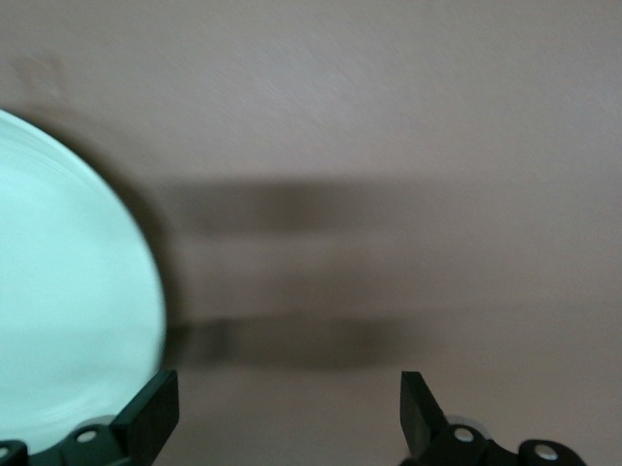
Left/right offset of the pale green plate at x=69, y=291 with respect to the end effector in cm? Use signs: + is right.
-12.1
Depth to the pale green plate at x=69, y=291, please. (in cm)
20.1
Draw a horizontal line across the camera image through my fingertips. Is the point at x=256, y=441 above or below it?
below
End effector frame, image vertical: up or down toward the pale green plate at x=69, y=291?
up
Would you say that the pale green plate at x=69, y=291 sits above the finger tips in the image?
yes
